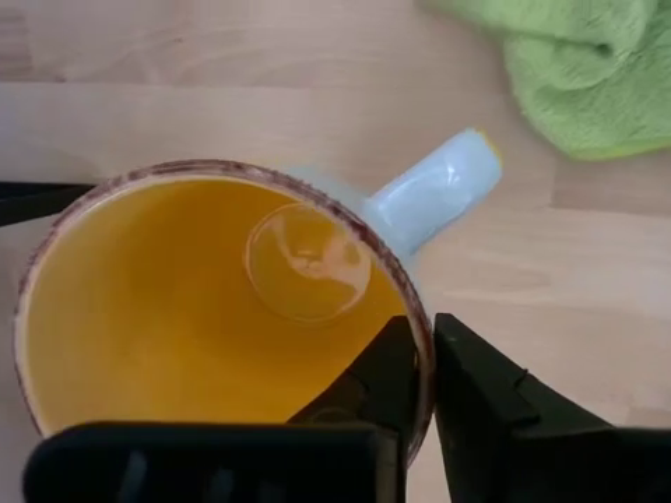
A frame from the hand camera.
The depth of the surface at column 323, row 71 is 8 inches.
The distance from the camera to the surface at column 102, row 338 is 4 inches.
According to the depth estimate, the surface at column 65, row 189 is 10 inches from the camera.
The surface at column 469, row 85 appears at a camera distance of 7 inches.
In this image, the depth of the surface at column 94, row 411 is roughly 4 inches.
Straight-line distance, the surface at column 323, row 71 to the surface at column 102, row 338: 6 inches.
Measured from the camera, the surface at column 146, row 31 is 9 inches away.
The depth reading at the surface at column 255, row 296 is 6 inches.
